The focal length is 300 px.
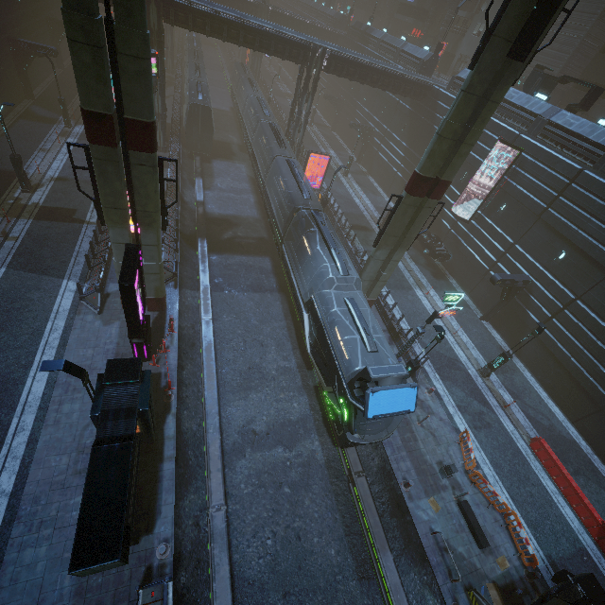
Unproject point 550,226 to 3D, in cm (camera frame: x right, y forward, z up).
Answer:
(1771, 2159, 543)

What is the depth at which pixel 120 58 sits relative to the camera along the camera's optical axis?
9.24 m

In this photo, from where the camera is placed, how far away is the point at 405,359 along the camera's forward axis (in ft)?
65.9

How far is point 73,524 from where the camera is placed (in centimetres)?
1062

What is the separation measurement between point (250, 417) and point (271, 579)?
256 inches

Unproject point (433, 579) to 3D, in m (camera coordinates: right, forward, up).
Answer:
(5.42, 12.52, -11.48)

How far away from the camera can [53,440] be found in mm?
12094

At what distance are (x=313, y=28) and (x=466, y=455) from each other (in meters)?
63.0

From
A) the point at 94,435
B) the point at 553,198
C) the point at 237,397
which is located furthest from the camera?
the point at 553,198

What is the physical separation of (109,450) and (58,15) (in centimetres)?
5588

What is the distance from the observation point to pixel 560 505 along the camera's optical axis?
16156mm

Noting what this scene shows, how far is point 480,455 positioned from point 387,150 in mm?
35717

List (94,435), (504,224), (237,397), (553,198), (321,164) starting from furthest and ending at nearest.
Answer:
(321,164), (504,224), (553,198), (237,397), (94,435)

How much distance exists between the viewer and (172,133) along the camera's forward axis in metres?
32.6

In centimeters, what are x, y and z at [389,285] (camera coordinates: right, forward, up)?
(744, 2573, 149)

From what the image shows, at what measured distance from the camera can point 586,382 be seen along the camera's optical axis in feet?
64.2

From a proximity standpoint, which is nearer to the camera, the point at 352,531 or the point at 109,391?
the point at 109,391

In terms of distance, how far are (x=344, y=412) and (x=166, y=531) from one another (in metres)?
8.15

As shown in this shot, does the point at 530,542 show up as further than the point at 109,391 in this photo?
Yes

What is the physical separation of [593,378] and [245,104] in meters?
46.5

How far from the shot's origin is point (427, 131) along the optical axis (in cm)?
3250

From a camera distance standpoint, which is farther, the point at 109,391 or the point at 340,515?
the point at 340,515

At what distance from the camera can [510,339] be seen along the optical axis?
24.3 m
